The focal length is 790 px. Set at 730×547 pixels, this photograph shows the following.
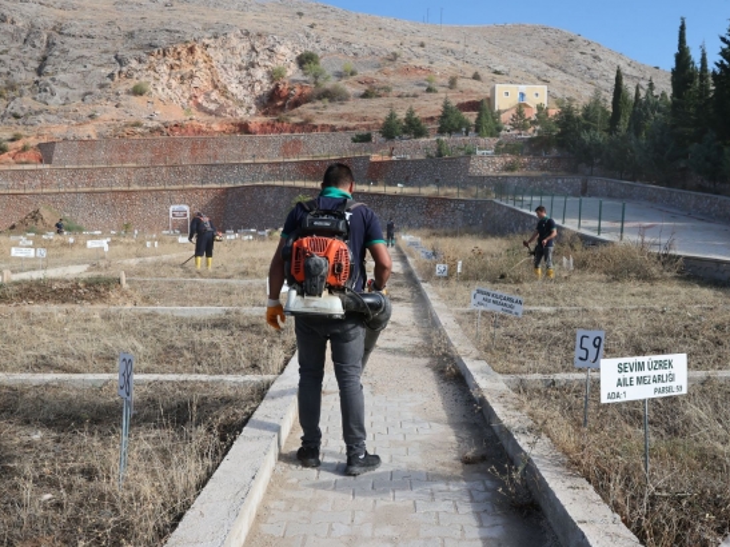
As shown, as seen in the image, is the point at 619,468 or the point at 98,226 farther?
the point at 98,226

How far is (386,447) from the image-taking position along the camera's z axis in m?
5.43

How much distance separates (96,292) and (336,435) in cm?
821

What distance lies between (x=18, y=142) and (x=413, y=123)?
3126 centimetres

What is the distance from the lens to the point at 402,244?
29021 millimetres

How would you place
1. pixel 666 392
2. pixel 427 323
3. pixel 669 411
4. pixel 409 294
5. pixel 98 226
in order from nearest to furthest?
pixel 666 392
pixel 669 411
pixel 427 323
pixel 409 294
pixel 98 226

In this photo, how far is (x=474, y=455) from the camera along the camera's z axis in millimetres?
5139

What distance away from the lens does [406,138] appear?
5841cm

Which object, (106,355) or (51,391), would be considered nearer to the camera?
(51,391)

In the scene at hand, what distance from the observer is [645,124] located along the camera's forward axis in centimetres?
4401

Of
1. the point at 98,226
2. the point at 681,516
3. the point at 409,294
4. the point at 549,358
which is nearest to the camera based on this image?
the point at 681,516

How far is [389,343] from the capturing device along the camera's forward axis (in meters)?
9.50

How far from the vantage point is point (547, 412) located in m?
5.53

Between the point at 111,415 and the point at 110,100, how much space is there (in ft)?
233

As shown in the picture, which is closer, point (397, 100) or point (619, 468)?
point (619, 468)

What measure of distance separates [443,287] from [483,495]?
1020cm

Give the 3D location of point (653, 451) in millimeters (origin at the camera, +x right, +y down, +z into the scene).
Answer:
(1755, 1085, 4764)

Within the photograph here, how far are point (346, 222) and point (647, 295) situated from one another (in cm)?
955

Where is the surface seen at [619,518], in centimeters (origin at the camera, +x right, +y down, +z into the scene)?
(121, 116, 372)

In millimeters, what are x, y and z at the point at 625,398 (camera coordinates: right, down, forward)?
(1527, 732, 4594)

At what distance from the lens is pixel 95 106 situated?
7059cm

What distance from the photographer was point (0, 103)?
72267mm

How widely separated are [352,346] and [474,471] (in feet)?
3.67
